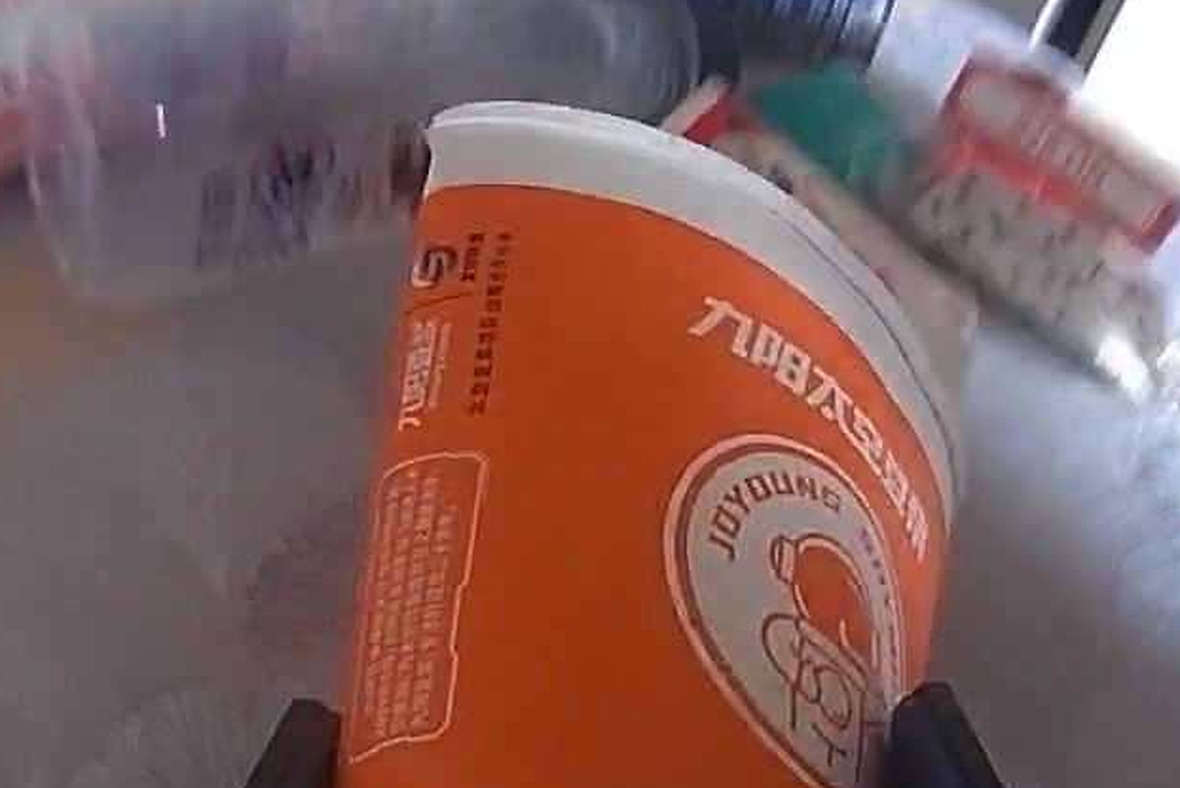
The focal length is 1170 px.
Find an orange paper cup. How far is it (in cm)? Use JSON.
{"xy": [663, 487], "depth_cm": 10.4}
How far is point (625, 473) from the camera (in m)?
0.104
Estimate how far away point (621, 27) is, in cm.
25.4
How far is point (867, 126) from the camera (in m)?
0.290
